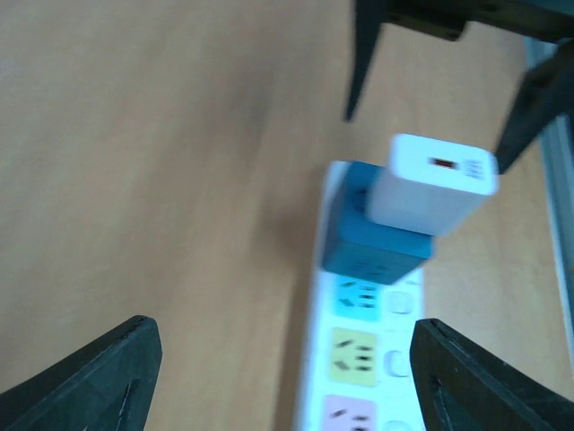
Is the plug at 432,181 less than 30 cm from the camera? Yes.
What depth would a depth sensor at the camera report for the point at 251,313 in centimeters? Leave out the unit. 26.9
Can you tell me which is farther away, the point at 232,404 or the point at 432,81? point at 432,81
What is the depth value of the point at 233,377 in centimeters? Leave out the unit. 24.9
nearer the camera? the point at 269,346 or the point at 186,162 point at 269,346
